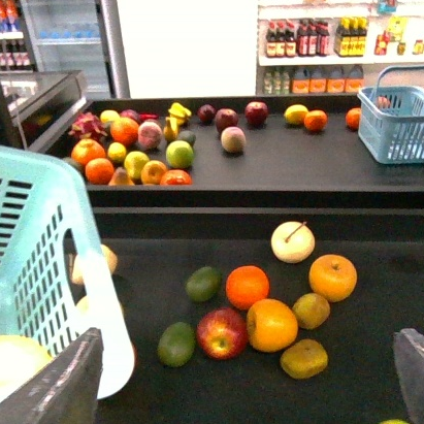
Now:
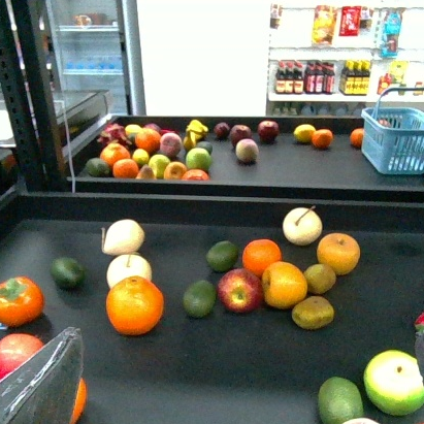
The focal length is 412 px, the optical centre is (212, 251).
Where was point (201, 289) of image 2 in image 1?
[179, 334]
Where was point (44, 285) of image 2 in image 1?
hidden
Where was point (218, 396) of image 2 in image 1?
out of view
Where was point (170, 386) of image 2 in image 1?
out of view
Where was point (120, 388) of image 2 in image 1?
out of view
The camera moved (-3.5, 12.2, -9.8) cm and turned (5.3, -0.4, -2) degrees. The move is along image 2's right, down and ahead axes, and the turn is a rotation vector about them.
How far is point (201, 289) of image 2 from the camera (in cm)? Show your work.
Same point in image 1: (179, 334)
Lens distortion: small
Corrected for the turn = (179, 334) rotated by (-5.3, 0.4, 2) degrees = (178, 373)
Disparity in y = 373 − 289 = 84 px
Pixels from centre = 373 − 251 = 122 px
Depth = (focal length × move down − pixels from centre × move ahead) / disparity = (412 × 12.2 − 122 × (-9.8)) / 84 = (5026.4 − (-1195.6)) / 84 = 6222 / 84 = 74.1 cm
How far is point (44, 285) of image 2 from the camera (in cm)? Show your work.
Same point in image 1: hidden, so can't triangulate
Estimated depth ≈ 83.2 cm
